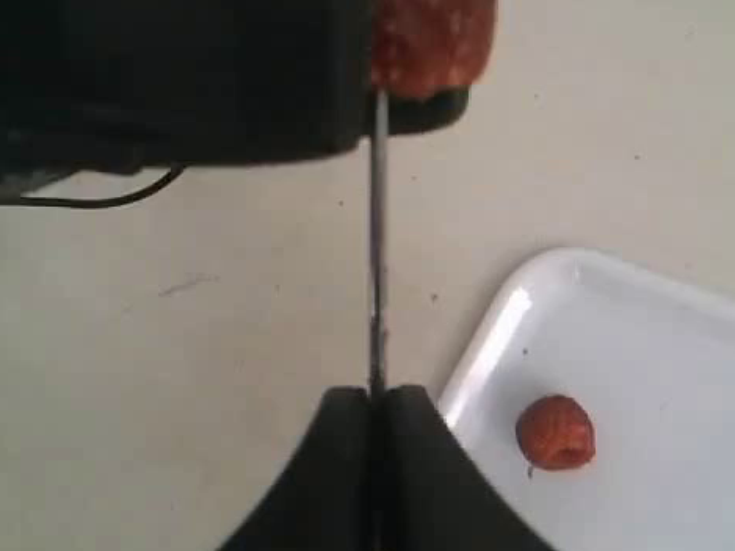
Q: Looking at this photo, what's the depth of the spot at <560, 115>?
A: 13.7 inches.
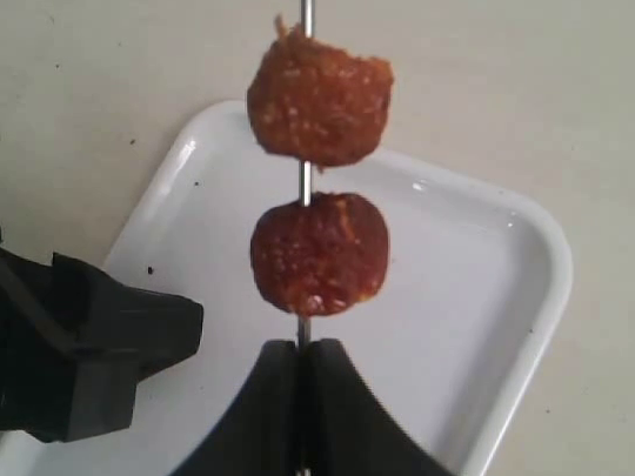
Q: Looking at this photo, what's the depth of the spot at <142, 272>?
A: 11.0 inches.
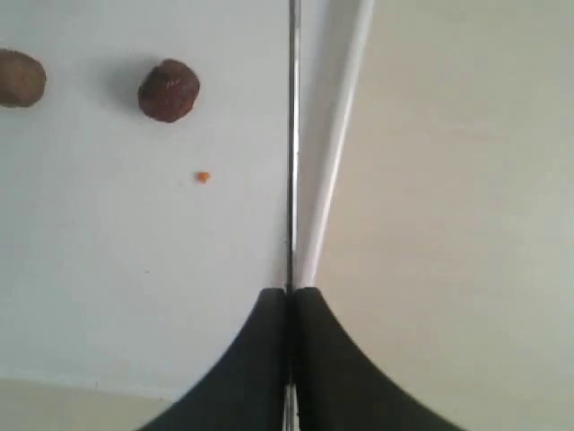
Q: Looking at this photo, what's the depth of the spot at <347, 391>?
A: 2.8 inches.
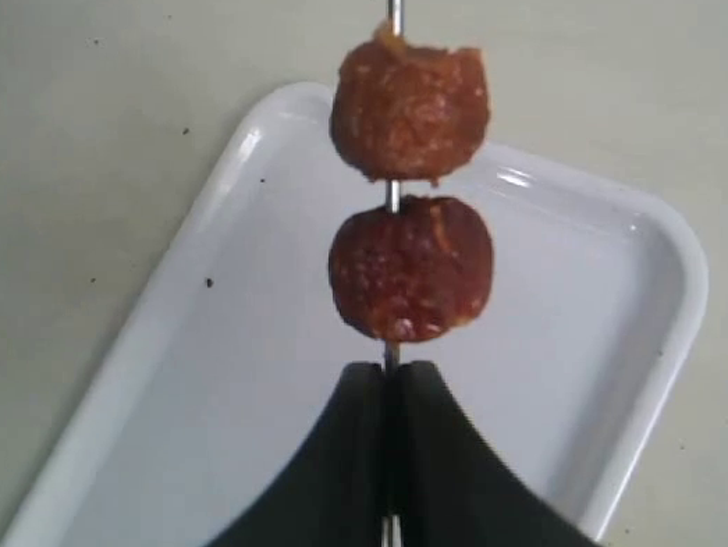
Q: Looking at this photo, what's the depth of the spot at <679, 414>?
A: 7.6 inches.
